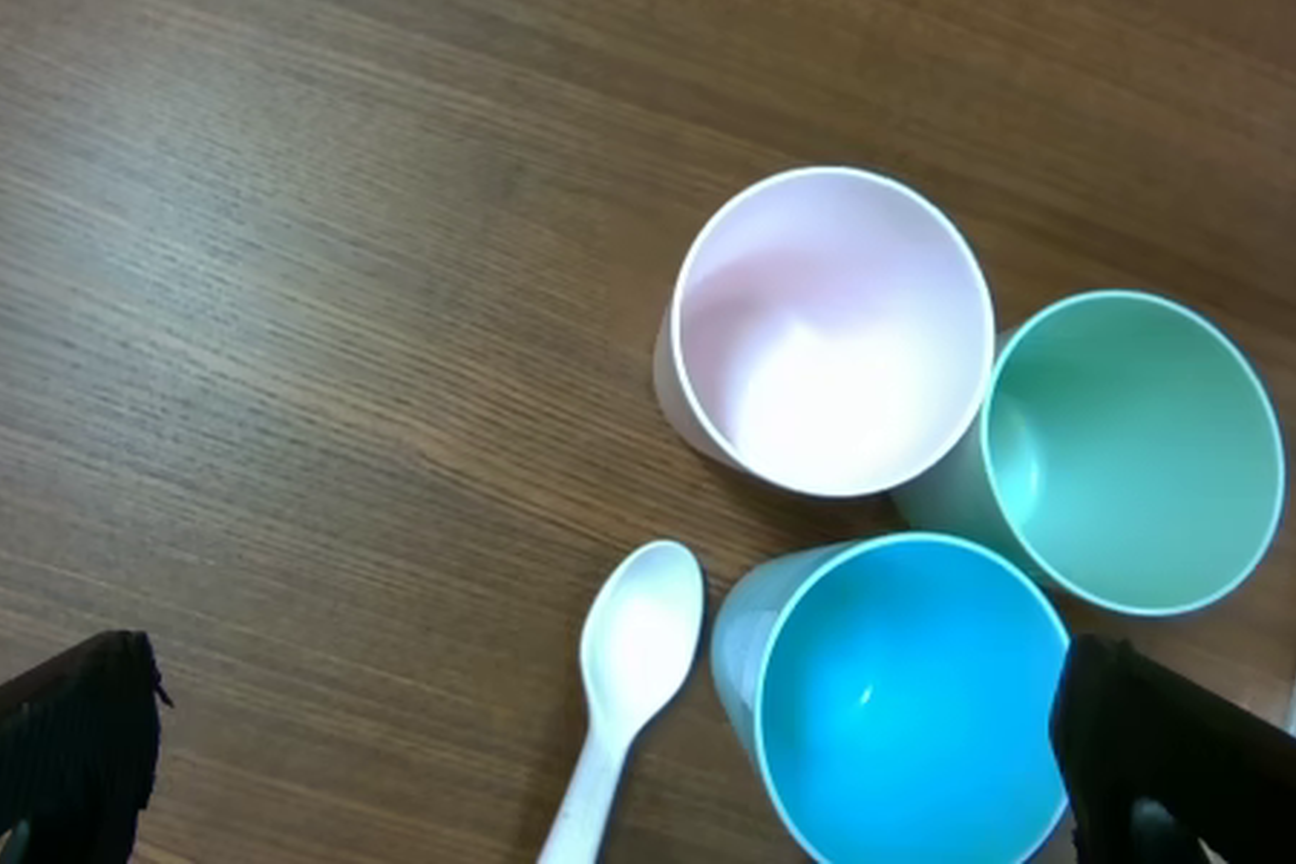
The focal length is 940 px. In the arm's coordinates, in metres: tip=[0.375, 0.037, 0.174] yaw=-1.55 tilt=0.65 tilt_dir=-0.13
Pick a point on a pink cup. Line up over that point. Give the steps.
Pink cup: at (833, 329)
Spot straight below the gripper: (534, 573)
Gap right in the image ≈ 0.087 m
Gap up in the image ≈ 0.072 m
Image right, in the arm's axes = (cos(yaw), sin(yaw)) = (cos(-1.55), sin(-1.55)) = (0.021, -1.000)
Image up, in the arm's axes = (-sin(yaw), cos(yaw)) = (1.000, 0.021)
Move = gap right × image right + gap up × image up = 0.087 × (0.021, -1.000) + 0.072 × (1.000, 0.021) = (0.074, -0.085) m
New position = tip + move = (0.375, 0.037) + (0.074, -0.085) = (0.449, -0.048) m
Distance to move = √(0.074² + (-0.085)²) = 0.113 m
Already lined up (within 0.02 m)? 0.113 ≥ 0.02, so no
